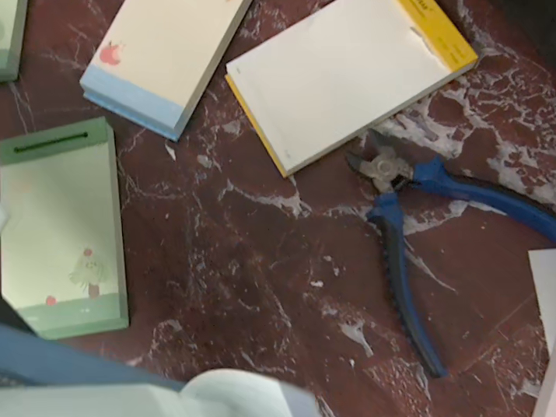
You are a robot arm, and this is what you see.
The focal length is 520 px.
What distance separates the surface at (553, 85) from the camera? It's roughly 39.8 cm from the lens.
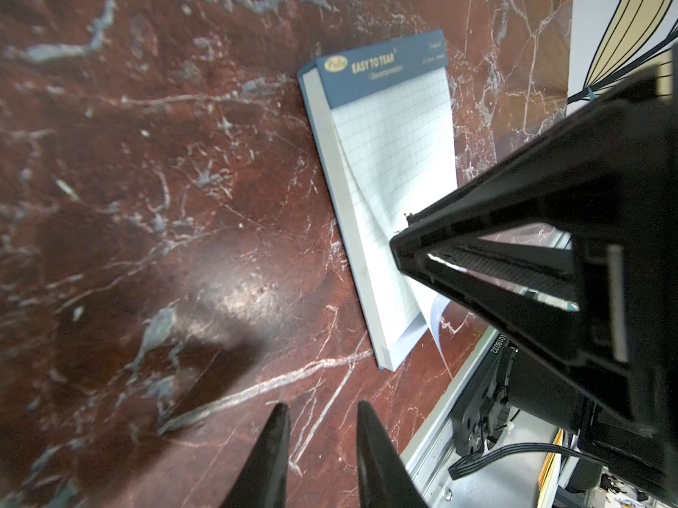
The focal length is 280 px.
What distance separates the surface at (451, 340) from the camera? It's roughly 23.9 cm from the lens.
